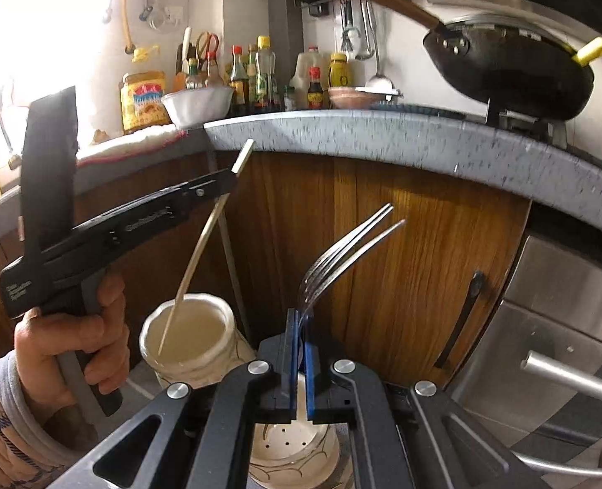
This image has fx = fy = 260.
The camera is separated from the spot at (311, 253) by 14.4 inches.
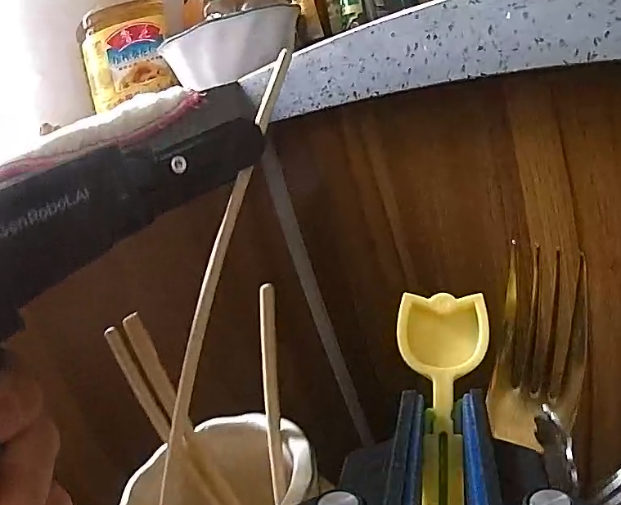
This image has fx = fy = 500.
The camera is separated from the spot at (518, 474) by 3.1 inches.
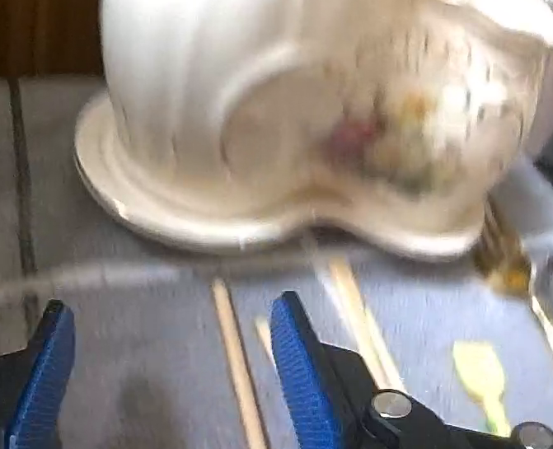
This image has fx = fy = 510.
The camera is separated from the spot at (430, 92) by 6.1 inches.
